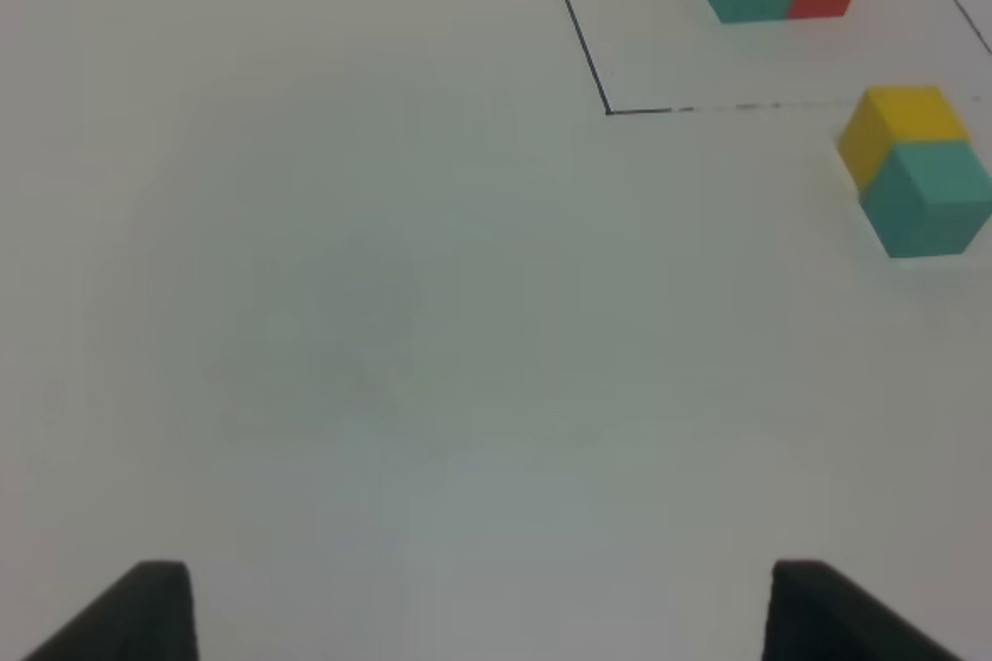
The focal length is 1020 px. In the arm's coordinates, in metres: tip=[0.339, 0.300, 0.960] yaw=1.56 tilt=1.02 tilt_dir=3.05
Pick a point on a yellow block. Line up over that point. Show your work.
Yellow block: pixel (893, 115)
Where the gripper would land: below the picture
Offset right in the picture ≈ 0.231 m
Offset up in the picture ≈ 0.321 m
Picture right, in the arm's axes = (cos(yaw), sin(yaw)) = (cos(1.56), sin(1.56)) = (0.011, 1.000)
Picture up, in the arm's axes = (-sin(yaw), cos(yaw)) = (-1.000, 0.011)
Move = offset right × picture right + offset up × picture up = 0.231 × (0.011, 1.000) + 0.321 × (-1.000, 0.011) = (-0.318, 0.235) m
Goal = tip + move = (0.339, 0.300) + (-0.318, 0.235) = (0.021, 0.535) m
Length of the move = √((-0.318)² + 0.235²) = 0.395 m
Already lined up (within 0.02 m)? 0.395 ≥ 0.02, so no
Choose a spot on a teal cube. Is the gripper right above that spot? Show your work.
Teal cube: pixel (927, 204)
Where the gripper would land: below the picture
Offset right in the picture ≈ 0.231 m
Offset up in the picture ≈ 0.264 m
Picture right, in the arm's axes = (cos(yaw), sin(yaw)) = (cos(1.56), sin(1.56)) = (0.011, 1.000)
Picture up, in the arm's axes = (-sin(yaw), cos(yaw)) = (-1.000, 0.011)
Move = offset right × picture right + offset up × picture up = 0.231 × (0.011, 1.000) + 0.264 × (-1.000, 0.011) = (-0.261, 0.234) m
Goal = tip + move = (0.339, 0.300) + (-0.261, 0.234) = (0.078, 0.534) m
Length of the move = √((-0.261)² + 0.234²) = 0.351 m
Lined up (within 0.02 m)? 0.351 ≥ 0.02, so no
